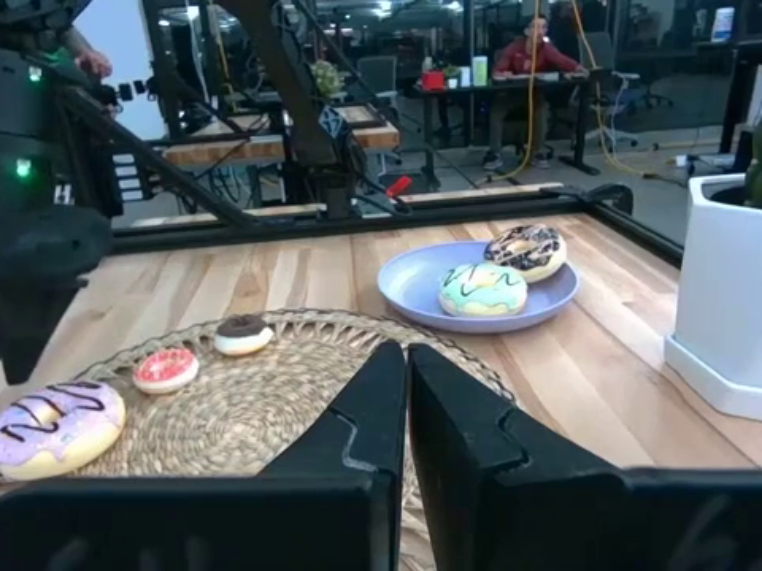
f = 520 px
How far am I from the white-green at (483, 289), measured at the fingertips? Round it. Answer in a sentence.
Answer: The white-green at (483, 289) sits 37 cm from the gripper's fingertips.
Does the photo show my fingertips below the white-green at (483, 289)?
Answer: Yes.
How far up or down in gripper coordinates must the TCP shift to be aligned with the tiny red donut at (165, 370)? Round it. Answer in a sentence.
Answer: The up/down move of the end effector in its own frame that lines it up with the tiny red donut at (165, 370) is 15 cm down.
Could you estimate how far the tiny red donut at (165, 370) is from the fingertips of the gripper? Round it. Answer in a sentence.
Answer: From the end effector fingertips to the tiny red donut at (165, 370) it is 34 cm.
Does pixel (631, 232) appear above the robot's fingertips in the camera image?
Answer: Yes.
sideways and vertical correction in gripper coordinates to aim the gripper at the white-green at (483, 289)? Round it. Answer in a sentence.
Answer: In the gripper's frame, pointing the fingers straight at the white-green at (483, 289) calls for a shift of 9 cm right and 11 cm down.
